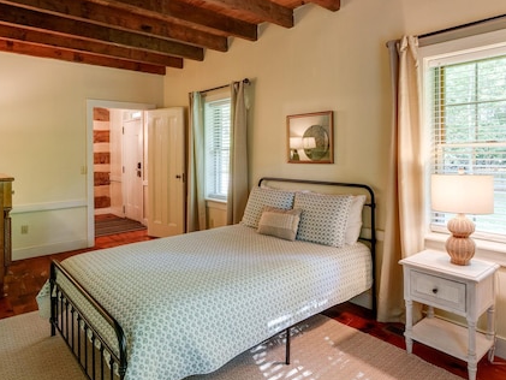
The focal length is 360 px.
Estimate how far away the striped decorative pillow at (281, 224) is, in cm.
309.9
